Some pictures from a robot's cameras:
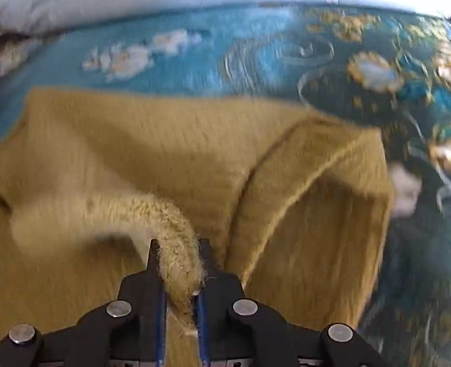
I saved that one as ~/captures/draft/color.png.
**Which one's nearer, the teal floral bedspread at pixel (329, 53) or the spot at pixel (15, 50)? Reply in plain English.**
In the comparison between the teal floral bedspread at pixel (329, 53) and the spot at pixel (15, 50), the closer to the camera is the teal floral bedspread at pixel (329, 53).

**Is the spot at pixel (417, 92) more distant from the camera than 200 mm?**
yes

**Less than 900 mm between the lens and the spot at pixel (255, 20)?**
yes

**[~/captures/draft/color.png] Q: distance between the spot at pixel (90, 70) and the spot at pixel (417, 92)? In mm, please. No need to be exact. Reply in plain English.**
The 3D distance between the spot at pixel (90, 70) and the spot at pixel (417, 92) comes to 481 mm.

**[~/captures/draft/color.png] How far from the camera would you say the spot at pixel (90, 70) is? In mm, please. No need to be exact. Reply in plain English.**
The camera sees the spot at pixel (90, 70) at a depth of 455 mm.

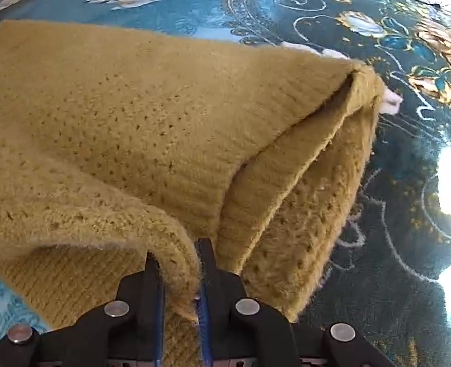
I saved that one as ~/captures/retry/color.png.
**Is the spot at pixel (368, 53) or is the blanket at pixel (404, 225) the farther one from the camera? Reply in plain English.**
Comparing the spot at pixel (368, 53) with the blanket at pixel (404, 225), the object at greater depth is the spot at pixel (368, 53).

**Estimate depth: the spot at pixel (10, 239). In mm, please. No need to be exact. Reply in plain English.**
The spot at pixel (10, 239) sits 119 mm from the camera.

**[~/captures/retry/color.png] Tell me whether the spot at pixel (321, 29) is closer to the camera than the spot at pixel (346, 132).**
no

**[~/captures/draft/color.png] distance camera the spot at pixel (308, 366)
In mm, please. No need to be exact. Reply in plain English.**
The image puts the spot at pixel (308, 366) at a depth of 69 mm.

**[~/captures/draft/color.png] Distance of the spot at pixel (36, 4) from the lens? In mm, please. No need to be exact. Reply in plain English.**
In camera coordinates, the spot at pixel (36, 4) has a depth of 642 mm.

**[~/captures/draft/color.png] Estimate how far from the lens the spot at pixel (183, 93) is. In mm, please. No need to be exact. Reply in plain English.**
The camera is separated from the spot at pixel (183, 93) by 347 mm.

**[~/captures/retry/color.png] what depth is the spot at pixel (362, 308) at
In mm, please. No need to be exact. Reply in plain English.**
The range from the camera to the spot at pixel (362, 308) is 142 mm.

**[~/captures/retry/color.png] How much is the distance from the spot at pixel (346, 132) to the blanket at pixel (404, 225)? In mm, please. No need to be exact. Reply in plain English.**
Going straight from the spot at pixel (346, 132) to the blanket at pixel (404, 225) covers 69 mm.

